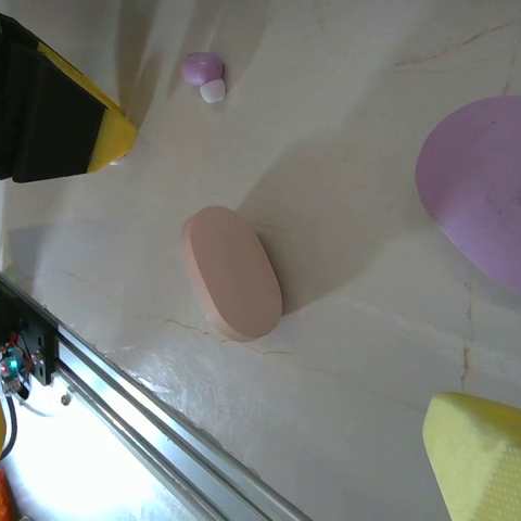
> Would you need to subtract from the purple case at (497, 191)'s x-coordinate to reach the centre's x?
[A] no [B] yes
[B]
> Would the centre of the photo get closer to the purple case at (497, 191) if the purple case at (497, 191) were nudged slightly rightward?
[A] no [B] yes
[A]
